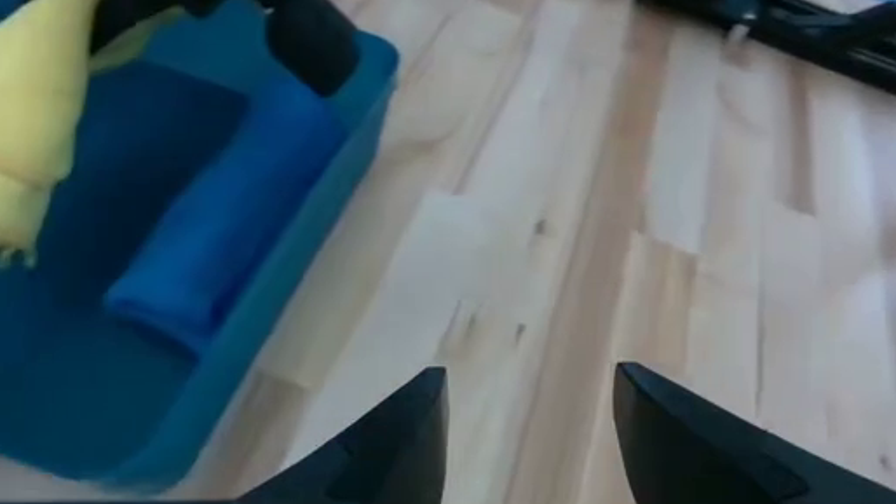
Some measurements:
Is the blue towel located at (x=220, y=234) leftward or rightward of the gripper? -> left
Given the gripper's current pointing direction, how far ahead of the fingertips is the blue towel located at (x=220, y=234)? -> 155 millimetres
